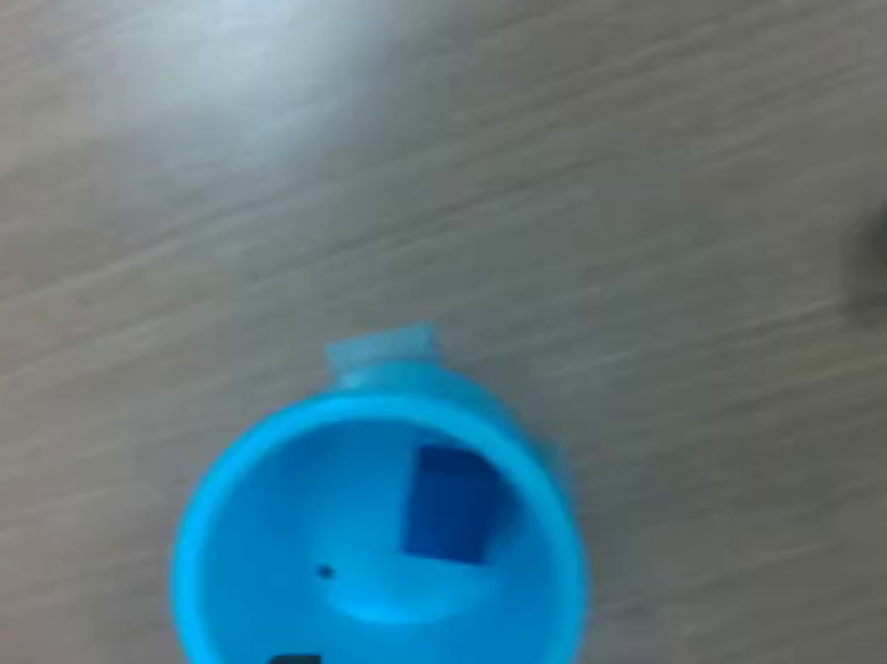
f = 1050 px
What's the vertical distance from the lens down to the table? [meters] 0.310
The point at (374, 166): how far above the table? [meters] 0.000
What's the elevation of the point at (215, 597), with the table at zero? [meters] 0.062
